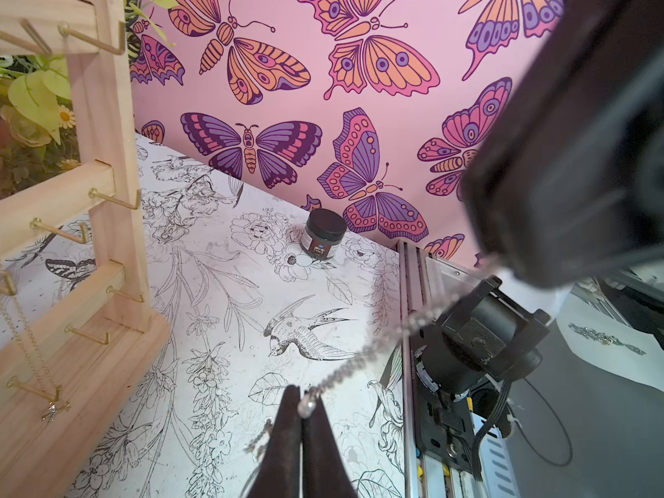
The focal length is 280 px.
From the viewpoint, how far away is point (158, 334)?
11.09 inches

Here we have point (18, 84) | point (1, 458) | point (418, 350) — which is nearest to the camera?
point (1, 458)

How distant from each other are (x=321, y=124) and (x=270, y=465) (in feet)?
1.868

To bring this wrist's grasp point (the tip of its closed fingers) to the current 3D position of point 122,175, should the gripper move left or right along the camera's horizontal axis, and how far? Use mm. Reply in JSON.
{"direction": "left", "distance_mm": 141}

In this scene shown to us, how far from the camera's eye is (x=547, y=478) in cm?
35.2

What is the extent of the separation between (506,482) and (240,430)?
0.293 metres

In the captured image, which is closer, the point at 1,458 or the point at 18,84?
the point at 1,458

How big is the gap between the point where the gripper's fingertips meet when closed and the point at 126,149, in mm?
193

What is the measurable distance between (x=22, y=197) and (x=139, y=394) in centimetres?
19.1

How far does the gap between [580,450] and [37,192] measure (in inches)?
24.23

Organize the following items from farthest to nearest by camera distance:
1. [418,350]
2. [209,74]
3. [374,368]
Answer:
[209,74] → [418,350] → [374,368]

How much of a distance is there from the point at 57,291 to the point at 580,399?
0.730m

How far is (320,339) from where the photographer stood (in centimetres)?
37.6

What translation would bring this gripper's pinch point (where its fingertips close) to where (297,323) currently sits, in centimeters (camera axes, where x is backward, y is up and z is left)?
(-28.3, -4.6, 3.9)

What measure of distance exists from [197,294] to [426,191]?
47.0cm

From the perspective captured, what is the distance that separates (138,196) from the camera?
20.1 cm

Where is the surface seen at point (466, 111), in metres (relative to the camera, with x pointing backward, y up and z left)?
(-0.513, 0.225, -0.231)

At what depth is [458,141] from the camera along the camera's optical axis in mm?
539

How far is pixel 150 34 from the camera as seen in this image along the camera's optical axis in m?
0.523

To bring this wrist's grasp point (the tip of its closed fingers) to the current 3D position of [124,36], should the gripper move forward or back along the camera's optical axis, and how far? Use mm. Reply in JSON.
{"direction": "forward", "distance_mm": 53}

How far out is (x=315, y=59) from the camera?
1.654 feet

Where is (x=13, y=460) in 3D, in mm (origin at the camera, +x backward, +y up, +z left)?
(-176, -142, 227)

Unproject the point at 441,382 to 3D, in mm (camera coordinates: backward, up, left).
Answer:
(-362, -153, -132)

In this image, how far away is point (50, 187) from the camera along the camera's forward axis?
14.8 centimetres

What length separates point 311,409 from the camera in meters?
0.081

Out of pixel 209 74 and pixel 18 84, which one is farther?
pixel 209 74
